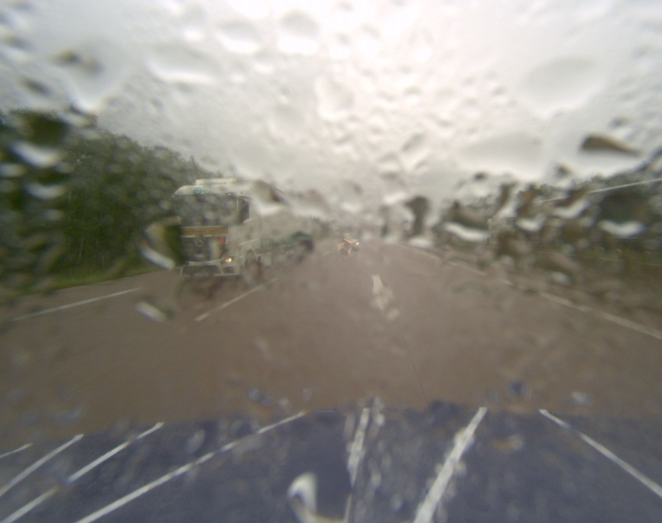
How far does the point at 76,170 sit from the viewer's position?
36.5 metres

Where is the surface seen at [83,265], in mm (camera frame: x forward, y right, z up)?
(32606, -21245, -173)

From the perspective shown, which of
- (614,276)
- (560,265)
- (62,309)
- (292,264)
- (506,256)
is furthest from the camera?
(292,264)

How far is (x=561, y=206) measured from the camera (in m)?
21.1

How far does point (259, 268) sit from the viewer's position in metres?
14.5

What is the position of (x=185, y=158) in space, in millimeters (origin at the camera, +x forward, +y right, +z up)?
(49174, -19817, 14341)

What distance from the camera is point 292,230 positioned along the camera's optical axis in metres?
21.0

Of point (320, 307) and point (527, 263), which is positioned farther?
point (527, 263)

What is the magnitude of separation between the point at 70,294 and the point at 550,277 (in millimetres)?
14426

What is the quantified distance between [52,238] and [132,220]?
10290 mm

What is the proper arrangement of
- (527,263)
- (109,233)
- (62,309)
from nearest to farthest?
1. (62,309)
2. (527,263)
3. (109,233)

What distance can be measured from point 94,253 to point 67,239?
4.38 meters

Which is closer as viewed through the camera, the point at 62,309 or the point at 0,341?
the point at 0,341

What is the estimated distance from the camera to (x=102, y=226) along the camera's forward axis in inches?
1400

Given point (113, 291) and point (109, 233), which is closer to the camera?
point (113, 291)

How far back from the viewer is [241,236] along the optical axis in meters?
12.7

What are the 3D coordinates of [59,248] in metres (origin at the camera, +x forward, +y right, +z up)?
(30.78, -21.87, 1.23)

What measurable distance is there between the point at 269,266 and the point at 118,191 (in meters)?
27.1

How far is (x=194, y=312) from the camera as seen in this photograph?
8.19 meters

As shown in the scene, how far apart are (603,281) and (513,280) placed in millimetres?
3687

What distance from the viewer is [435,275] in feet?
40.6

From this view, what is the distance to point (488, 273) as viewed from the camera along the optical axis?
39.9 feet

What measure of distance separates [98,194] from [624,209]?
40.0m
